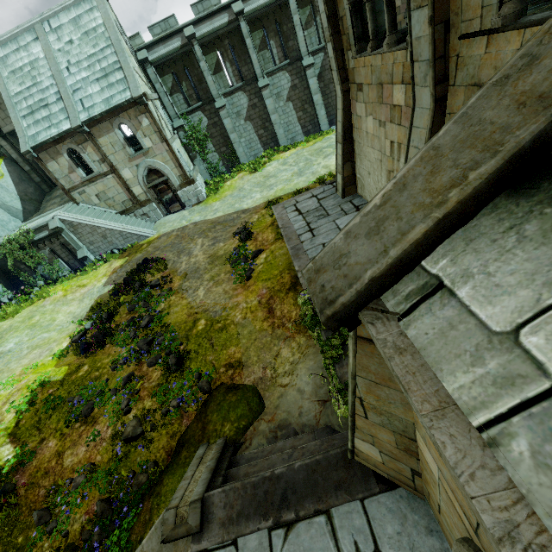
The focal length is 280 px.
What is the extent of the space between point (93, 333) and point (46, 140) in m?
14.1

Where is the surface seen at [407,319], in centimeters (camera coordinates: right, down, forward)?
(74, 24, 155)

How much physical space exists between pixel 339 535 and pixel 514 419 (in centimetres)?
424

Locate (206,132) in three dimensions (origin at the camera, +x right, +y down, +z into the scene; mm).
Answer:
(-5770, -11935, 22938)

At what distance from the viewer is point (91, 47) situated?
17391mm

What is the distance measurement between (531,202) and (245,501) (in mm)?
5510

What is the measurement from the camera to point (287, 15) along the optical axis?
781 inches

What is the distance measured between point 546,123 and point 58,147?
80.0 feet

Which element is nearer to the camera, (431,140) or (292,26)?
(431,140)

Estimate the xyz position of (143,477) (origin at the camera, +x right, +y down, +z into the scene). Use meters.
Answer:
(-3.15, 4.80, 6.57)

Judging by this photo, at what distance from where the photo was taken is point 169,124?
69.7 feet

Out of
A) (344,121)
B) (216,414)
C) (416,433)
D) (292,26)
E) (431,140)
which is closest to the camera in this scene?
(431,140)

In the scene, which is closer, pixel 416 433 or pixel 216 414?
pixel 416 433

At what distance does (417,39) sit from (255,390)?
8.25 metres

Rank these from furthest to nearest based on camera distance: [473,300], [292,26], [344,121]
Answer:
1. [292,26]
2. [344,121]
3. [473,300]

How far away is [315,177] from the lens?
56.1 feet

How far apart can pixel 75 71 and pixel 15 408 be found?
1972 centimetres

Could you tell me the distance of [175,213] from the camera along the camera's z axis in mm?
21672

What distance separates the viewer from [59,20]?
57.3 ft

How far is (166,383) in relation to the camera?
8.75 m

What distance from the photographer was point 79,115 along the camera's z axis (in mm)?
17500

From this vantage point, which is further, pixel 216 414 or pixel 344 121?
pixel 344 121

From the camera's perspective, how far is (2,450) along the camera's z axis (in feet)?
27.1
